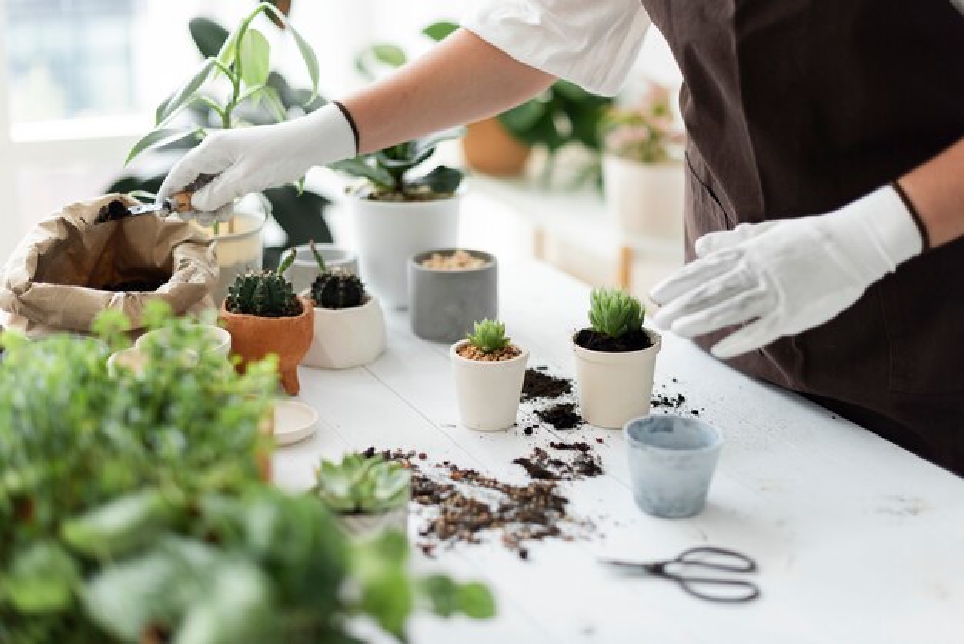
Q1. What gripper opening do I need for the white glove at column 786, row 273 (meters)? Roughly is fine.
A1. 0.1 meters

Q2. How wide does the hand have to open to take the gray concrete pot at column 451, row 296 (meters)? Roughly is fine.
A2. 0.1 meters

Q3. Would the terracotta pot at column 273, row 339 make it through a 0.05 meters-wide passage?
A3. no

